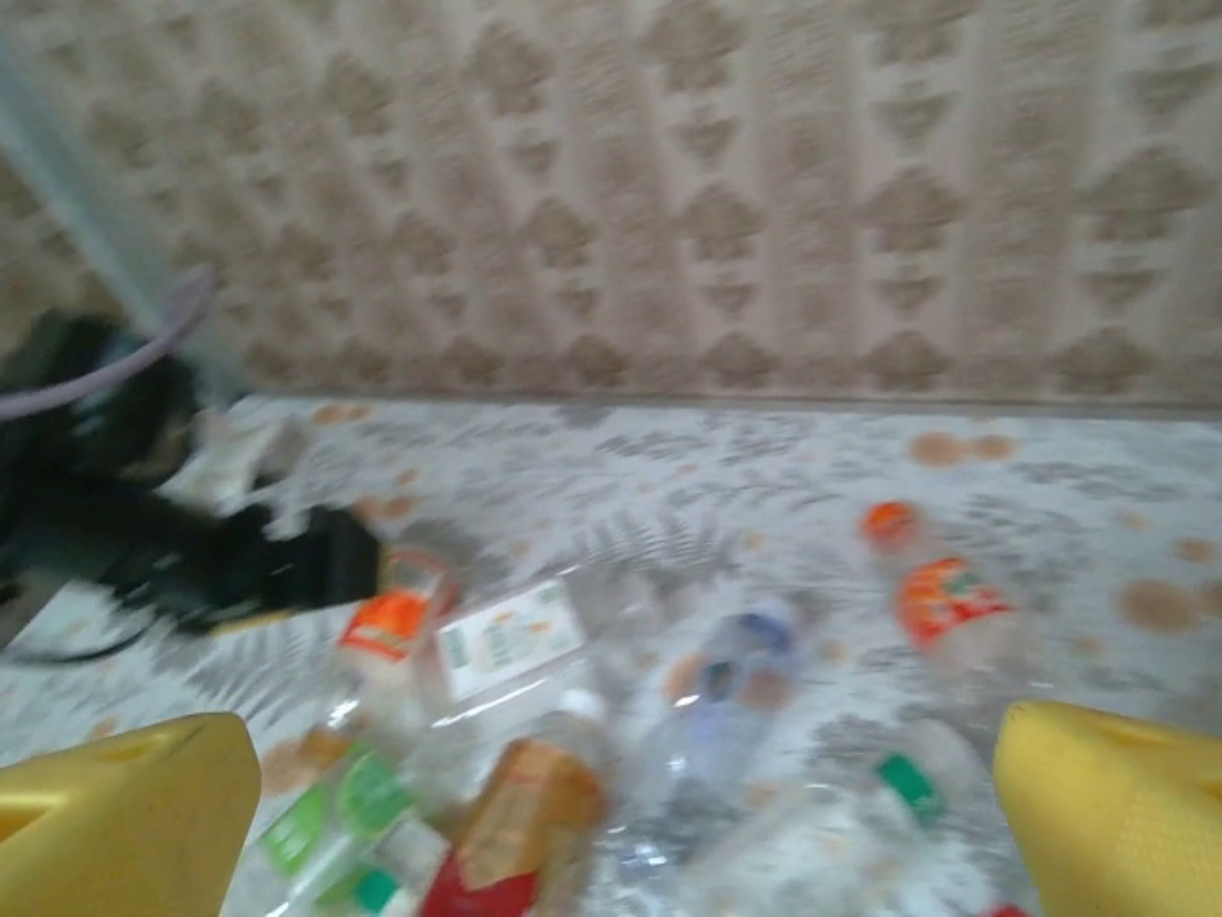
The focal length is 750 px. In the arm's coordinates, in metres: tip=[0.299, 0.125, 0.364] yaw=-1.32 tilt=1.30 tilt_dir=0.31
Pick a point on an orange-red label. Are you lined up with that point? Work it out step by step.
Orange-red label: pixel (944, 597)
Going straight down, the gripper lands: below the picture
Offset right in the picture: about 0.124 m
Offset up in the picture: about 0.218 m
Picture right, in the arm's axes = (cos(yaw), sin(yaw)) = (cos(-1.32), sin(-1.32)) = (0.248, -0.969)
Picture up, in the arm's axes = (-sin(yaw), cos(yaw)) = (0.969, 0.248)
Move = offset right * picture right + offset up * picture up = 0.124 * (0.248, -0.969) + 0.218 * (0.969, 0.248) = (0.242, -0.066) m
Goal = tip + move = (0.299, 0.125) + (0.242, -0.066) = (0.541, 0.059) m
Length of the move = sqrt(0.242^2 + (-0.066)^2) = 0.251 m
Lined up (within 0.02 m)? 0.251 >= 0.02, so no
